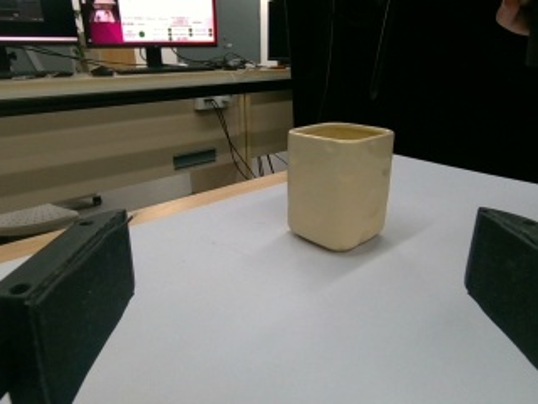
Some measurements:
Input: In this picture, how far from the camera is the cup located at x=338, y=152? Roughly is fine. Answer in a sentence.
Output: From the lens, the cup located at x=338, y=152 is about 31 centimetres away.
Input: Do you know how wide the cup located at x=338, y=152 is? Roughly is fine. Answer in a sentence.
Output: The cup located at x=338, y=152 has a width of 10 centimetres.
